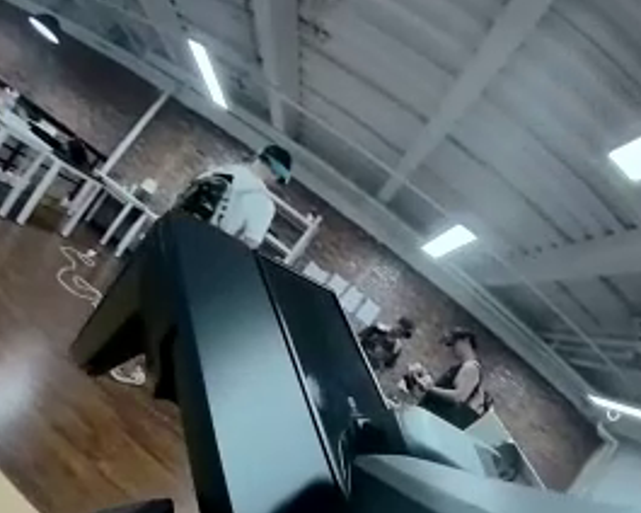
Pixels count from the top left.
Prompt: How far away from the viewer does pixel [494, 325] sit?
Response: 196.5 in

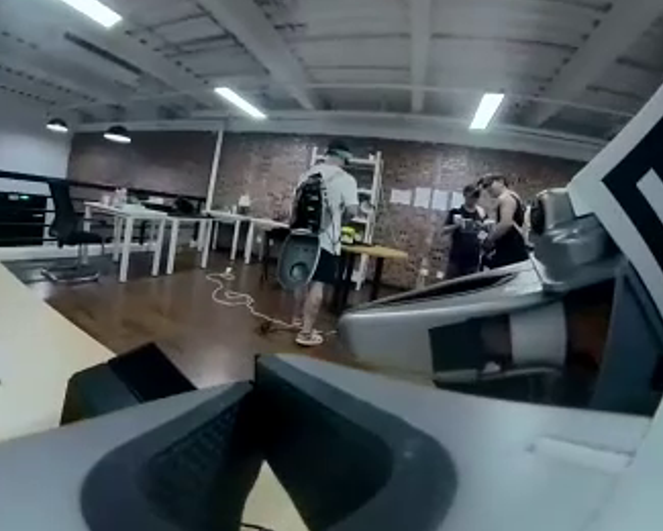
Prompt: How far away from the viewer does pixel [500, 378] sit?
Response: 4.8 in

